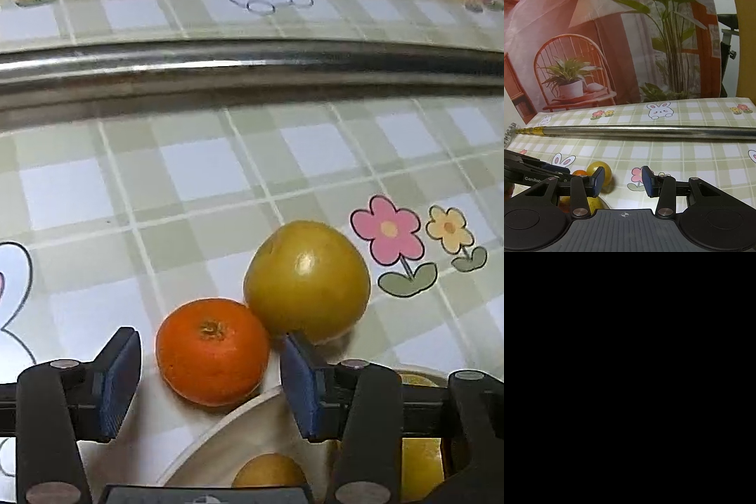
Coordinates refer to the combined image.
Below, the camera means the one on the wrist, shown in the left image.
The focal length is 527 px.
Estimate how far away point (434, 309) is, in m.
0.23
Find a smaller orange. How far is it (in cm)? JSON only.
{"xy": [212, 351], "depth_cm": 16.8}
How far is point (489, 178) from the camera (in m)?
0.29
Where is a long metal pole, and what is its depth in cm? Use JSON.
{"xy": [147, 78], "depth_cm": 24.2}
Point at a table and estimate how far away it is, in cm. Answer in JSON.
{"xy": [92, 190], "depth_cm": 22.3}
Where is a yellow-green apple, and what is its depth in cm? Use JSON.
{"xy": [305, 278], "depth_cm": 17.7}
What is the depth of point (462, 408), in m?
0.08
